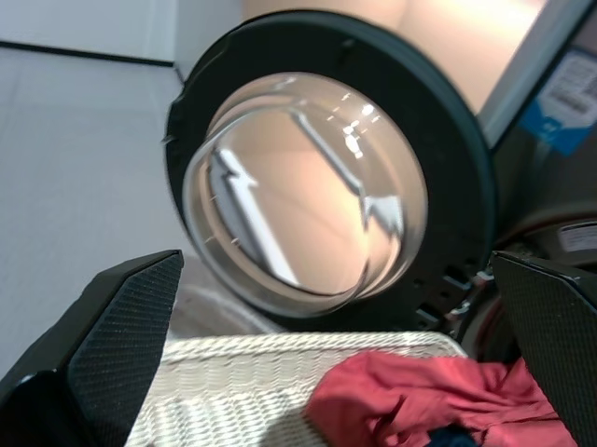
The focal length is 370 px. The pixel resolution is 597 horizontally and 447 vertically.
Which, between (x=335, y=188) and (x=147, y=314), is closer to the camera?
(x=147, y=314)

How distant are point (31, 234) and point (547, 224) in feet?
3.08

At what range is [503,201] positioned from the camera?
15.40 inches

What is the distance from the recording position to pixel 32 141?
1019mm

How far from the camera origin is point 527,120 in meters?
0.36

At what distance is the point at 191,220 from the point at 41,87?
1.18 metres

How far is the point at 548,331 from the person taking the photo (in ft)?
0.29

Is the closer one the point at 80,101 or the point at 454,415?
the point at 454,415

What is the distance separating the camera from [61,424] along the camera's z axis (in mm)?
62

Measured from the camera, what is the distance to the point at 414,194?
1.200 ft

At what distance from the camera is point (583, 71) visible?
1.028ft

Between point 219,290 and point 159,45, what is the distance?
1261mm

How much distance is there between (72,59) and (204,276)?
122.1 centimetres

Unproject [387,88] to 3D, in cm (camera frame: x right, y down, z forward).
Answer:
(8.4, -12.6, 33.2)

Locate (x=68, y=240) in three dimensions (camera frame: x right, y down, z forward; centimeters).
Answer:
(-51.0, 3.1, 80.9)

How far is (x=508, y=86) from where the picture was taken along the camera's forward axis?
1.174 feet

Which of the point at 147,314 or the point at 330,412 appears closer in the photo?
the point at 147,314

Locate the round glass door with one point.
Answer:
[308,186]
